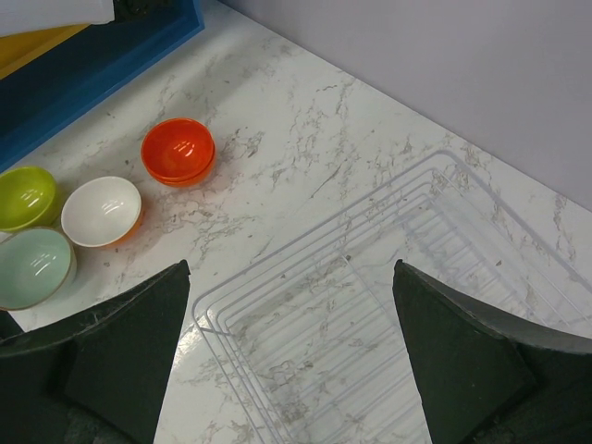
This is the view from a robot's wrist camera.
range to the dish rack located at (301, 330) from gripper tips: 14.9in
